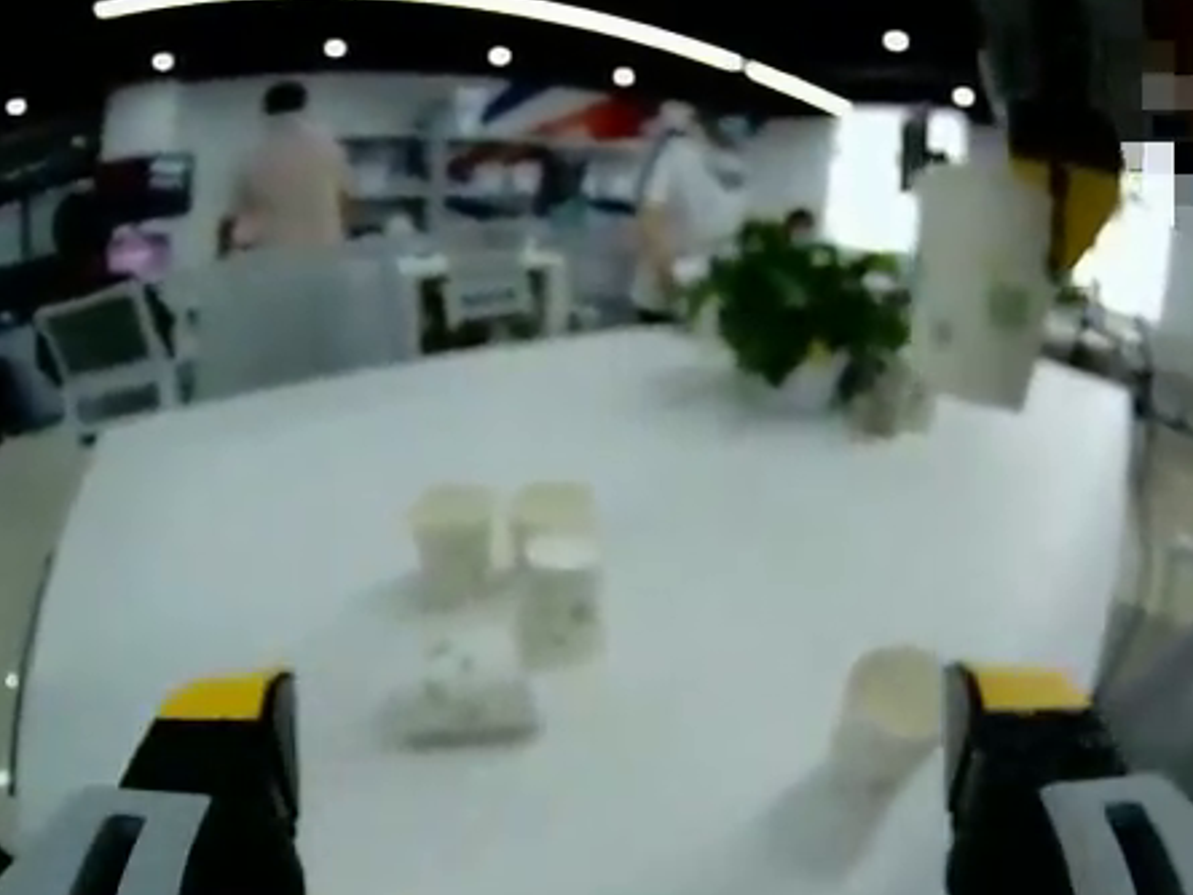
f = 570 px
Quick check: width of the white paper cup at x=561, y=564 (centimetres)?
5.3 centimetres.
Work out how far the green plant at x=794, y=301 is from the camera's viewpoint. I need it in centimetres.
74.9 centimetres.
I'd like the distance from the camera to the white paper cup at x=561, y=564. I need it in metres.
0.370 metres.
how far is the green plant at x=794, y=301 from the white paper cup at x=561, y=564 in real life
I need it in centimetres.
54.8 centimetres.
